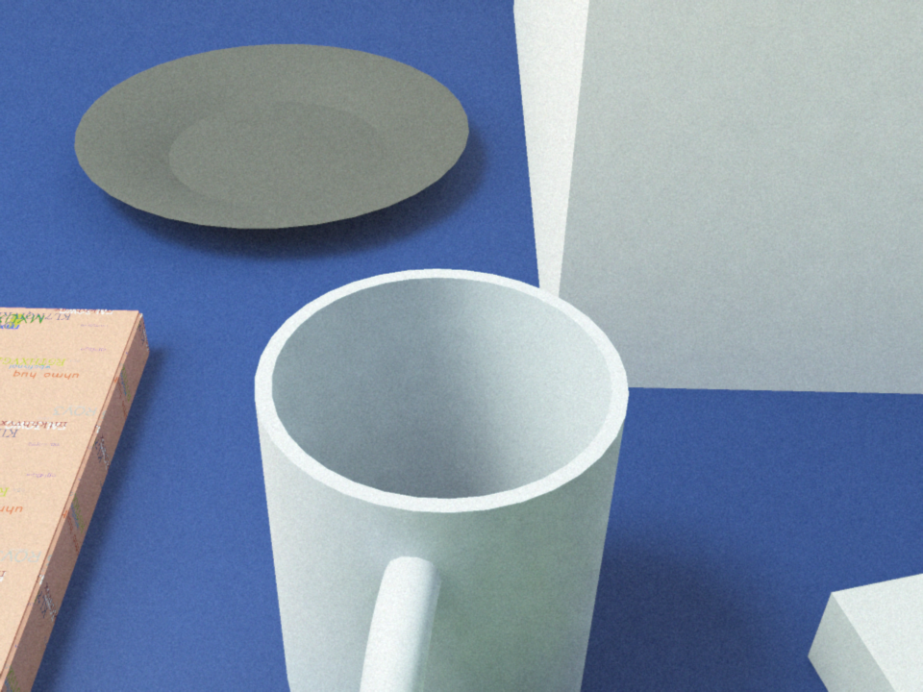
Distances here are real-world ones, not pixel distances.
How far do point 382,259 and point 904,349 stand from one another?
0.575 ft

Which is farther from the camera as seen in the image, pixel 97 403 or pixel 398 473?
pixel 97 403

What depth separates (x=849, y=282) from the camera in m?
0.318

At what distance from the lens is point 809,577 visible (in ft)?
0.937

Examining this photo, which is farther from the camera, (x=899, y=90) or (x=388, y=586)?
(x=899, y=90)

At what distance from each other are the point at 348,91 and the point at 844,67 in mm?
251

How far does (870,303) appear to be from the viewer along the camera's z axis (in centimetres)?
32.2

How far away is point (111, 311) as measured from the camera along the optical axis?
0.338 metres

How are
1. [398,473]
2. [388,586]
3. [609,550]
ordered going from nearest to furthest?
[388,586]
[398,473]
[609,550]

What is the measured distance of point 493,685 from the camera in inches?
8.51

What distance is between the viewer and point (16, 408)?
0.303 meters

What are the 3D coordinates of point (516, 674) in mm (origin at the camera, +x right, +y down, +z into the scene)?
(11, 64, 217)

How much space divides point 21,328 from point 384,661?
0.204 metres

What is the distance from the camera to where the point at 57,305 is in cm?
36.7

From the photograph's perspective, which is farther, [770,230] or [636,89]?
[770,230]

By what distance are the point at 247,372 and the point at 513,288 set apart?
136 millimetres

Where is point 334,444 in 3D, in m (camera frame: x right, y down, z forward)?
(-0.029, 0.022, 0.250)

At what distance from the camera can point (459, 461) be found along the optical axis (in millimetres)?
269

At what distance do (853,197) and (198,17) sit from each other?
0.372 m

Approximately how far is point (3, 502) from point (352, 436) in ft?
0.308

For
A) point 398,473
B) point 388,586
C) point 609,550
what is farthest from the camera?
point 609,550

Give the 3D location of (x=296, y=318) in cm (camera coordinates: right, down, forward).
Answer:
(-3.3, -0.6, 22.2)

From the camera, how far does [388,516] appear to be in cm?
18.5
